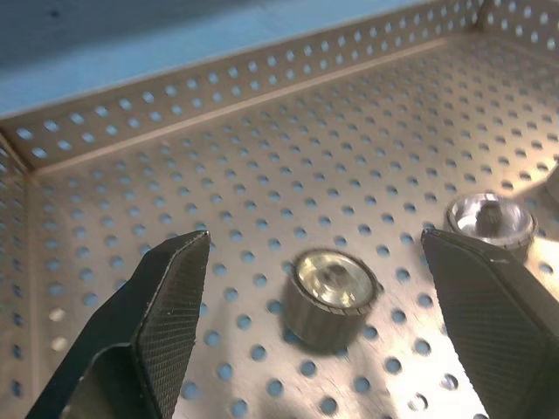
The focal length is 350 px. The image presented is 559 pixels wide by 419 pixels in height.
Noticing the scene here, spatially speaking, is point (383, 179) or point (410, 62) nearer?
point (383, 179)

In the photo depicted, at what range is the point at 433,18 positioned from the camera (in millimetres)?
280

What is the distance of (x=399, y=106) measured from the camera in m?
0.234

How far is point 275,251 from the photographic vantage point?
16.5 cm

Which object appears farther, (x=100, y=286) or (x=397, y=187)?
(x=397, y=187)

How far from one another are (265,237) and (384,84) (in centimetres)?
15.8

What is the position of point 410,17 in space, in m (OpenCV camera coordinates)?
(0.101, -0.154, 0.269)

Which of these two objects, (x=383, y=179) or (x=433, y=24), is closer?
(x=383, y=179)

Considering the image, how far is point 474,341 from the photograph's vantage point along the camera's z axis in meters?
0.075

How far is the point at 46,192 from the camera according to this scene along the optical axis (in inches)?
7.68

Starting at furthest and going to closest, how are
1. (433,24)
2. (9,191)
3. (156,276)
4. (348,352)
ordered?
(433,24) → (9,191) → (348,352) → (156,276)

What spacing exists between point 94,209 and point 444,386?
0.185 m

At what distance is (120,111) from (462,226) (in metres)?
0.202

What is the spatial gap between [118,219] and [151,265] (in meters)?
0.120

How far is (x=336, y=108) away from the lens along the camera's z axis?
23.5cm

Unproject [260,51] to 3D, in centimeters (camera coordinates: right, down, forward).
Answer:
(-1.4, -10.8, 23.0)

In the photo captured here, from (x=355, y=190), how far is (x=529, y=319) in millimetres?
131

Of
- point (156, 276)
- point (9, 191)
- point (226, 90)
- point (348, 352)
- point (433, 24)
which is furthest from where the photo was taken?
point (433, 24)

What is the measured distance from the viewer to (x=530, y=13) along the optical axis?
0.275 m

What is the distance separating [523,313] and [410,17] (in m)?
0.277

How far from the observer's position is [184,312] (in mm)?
78

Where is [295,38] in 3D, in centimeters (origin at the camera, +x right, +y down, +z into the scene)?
(1.0, -12.0, 23.7)

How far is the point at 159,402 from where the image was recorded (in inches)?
2.49
